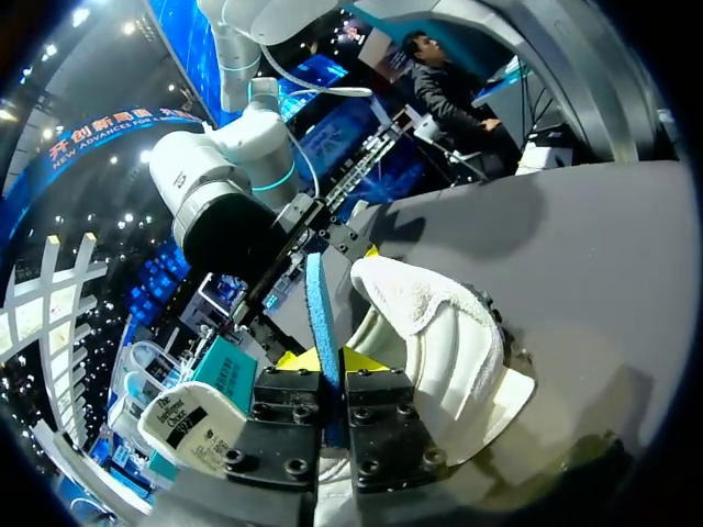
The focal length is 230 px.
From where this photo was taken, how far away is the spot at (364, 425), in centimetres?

around 6.1cm

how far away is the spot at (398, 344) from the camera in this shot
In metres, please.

around 0.138m

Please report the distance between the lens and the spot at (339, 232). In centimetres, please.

around 18.2cm

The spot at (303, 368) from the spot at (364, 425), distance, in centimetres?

around 3.6cm

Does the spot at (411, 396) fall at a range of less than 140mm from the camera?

yes

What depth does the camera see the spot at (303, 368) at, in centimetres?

around 8.8cm

